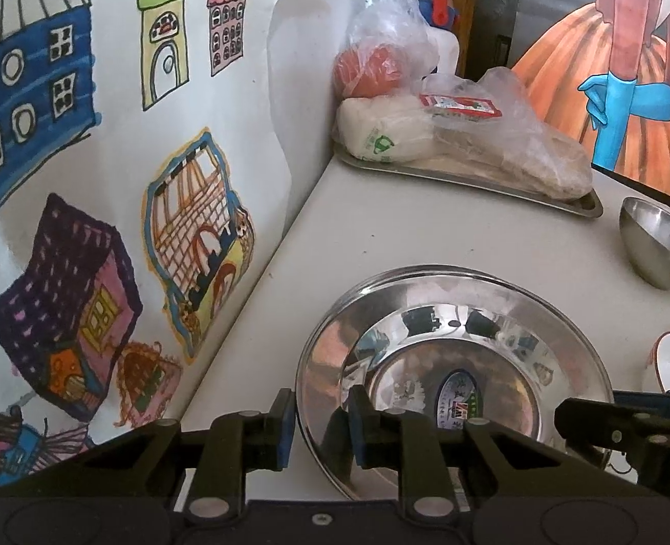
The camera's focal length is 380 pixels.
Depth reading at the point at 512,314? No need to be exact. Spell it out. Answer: Twenty centimetres
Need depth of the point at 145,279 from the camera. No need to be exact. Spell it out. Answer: Fourteen centimetres
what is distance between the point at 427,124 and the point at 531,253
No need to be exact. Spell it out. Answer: Fifteen centimetres
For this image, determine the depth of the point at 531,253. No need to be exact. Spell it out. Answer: Thirty centimetres
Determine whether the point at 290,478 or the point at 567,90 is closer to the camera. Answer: The point at 290,478
